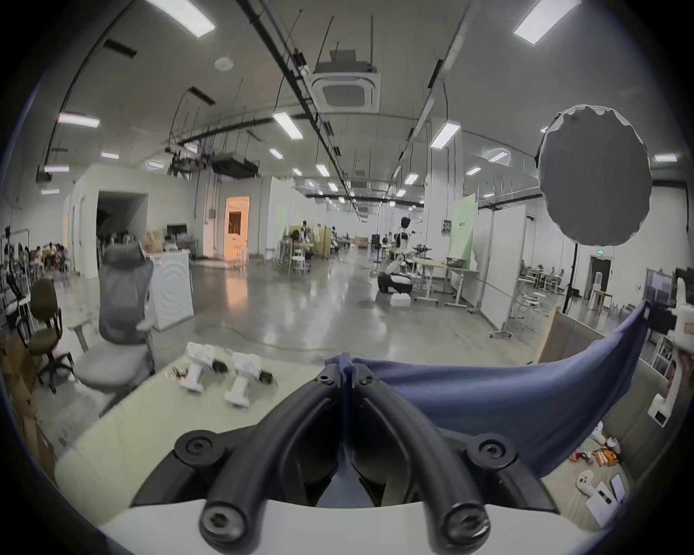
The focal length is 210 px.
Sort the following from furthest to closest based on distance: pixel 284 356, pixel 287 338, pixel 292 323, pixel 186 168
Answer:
pixel 186 168
pixel 292 323
pixel 287 338
pixel 284 356

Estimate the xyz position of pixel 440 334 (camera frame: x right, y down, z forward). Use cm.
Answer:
(119.2, 71.3, 239.2)

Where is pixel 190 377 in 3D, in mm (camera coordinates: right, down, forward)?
(-610, 388, 587)

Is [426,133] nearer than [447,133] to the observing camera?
No

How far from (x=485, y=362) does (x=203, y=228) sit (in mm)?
7989

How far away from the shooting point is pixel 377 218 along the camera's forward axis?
7.03 meters

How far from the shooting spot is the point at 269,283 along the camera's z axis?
4116mm

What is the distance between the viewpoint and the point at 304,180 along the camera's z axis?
7271 millimetres

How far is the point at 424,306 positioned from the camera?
342.3 cm

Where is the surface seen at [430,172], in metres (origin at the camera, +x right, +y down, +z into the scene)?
(2.529, -3.223, 5.361)

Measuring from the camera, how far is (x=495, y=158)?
493.7 centimetres

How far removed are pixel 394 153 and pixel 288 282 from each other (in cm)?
608.0

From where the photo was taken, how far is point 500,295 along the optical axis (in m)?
2.45

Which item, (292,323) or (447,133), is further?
(447,133)

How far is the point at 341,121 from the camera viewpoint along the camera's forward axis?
5.51 m

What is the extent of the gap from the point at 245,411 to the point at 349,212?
7106 mm

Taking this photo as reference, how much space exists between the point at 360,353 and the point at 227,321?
1.64 m

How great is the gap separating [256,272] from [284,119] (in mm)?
3713

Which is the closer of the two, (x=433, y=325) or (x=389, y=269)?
(x=433, y=325)

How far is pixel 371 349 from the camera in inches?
79.08

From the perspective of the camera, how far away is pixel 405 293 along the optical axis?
3.80m

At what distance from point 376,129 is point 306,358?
23.128 ft

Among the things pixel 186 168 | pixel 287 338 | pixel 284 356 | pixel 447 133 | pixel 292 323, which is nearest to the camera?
pixel 284 356
